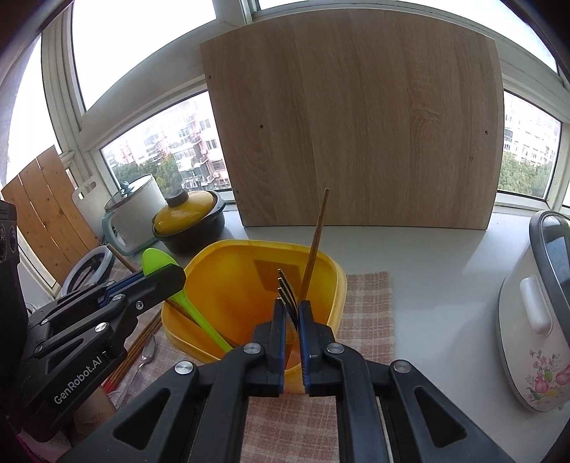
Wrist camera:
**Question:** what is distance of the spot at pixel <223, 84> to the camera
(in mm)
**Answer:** The depth is 295 millimetres.

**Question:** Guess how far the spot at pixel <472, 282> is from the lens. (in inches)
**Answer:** The spot at pixel <472, 282> sits about 10.2 inches away.

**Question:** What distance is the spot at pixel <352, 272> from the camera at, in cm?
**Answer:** 33.2 centimetres from the camera.

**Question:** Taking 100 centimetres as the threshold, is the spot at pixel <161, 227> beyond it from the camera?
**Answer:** no

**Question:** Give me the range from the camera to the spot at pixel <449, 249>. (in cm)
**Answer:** I'd estimate 32.0 centimetres.

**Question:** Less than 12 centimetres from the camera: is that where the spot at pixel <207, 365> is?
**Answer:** yes

